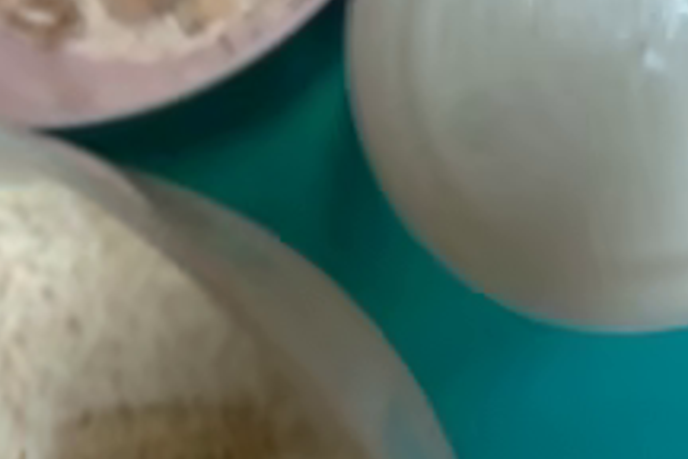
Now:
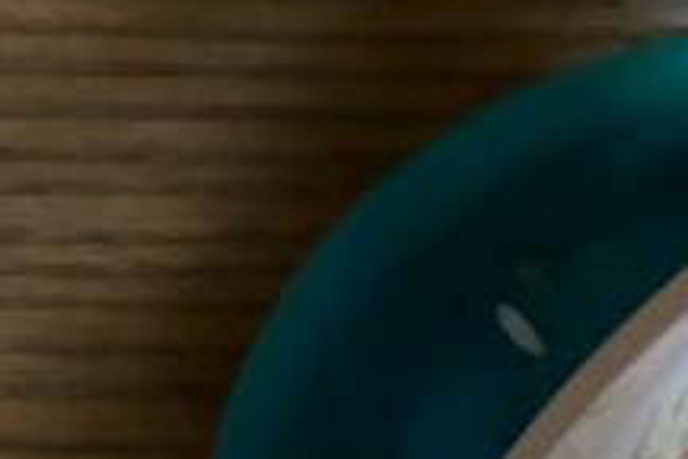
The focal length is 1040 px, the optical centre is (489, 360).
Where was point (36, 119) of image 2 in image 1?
out of view
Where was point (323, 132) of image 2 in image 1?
out of view
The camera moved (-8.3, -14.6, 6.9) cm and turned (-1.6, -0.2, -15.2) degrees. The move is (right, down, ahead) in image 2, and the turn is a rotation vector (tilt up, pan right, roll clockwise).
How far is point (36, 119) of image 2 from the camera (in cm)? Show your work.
Match in image 1: out of view, so can't triangulate
Depth ~ 10.4 cm
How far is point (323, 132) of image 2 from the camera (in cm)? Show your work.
Match in image 1: out of view, so can't triangulate
Depth ~ 10.2 cm
